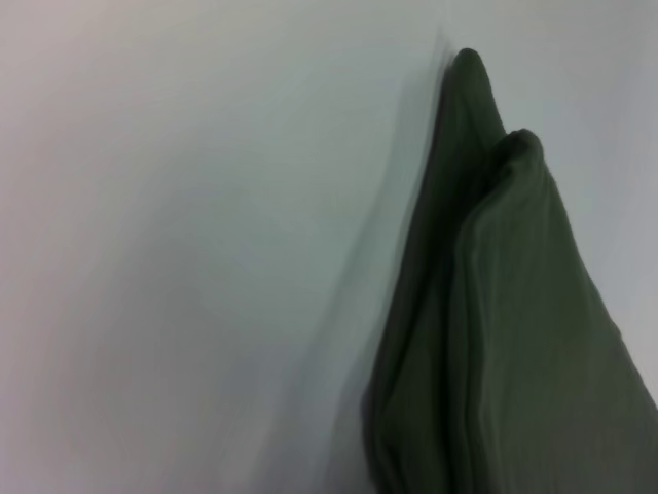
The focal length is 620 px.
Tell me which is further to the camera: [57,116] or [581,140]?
[581,140]

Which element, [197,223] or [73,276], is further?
[197,223]

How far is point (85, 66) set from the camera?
0.126 m

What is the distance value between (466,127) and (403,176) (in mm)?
50

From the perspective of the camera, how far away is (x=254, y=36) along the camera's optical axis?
16.5cm

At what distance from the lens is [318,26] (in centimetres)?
18.6

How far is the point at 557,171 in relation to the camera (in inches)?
13.69

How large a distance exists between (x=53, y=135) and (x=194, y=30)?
4.6 cm

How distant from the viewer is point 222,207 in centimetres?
15.2

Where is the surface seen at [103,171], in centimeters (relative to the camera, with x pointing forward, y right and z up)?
(12.8, -4.4, 1.6)

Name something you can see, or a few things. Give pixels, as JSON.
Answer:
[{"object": "shirt", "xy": [504, 340]}]

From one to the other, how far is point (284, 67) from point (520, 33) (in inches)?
7.45

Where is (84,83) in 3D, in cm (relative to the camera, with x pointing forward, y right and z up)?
(12.6, -4.7, 3.3)

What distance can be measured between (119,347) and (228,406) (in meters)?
0.034

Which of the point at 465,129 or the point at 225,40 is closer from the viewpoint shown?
the point at 225,40

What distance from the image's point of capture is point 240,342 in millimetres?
154

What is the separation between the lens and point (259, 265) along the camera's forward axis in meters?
0.161

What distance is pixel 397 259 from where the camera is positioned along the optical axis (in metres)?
0.213
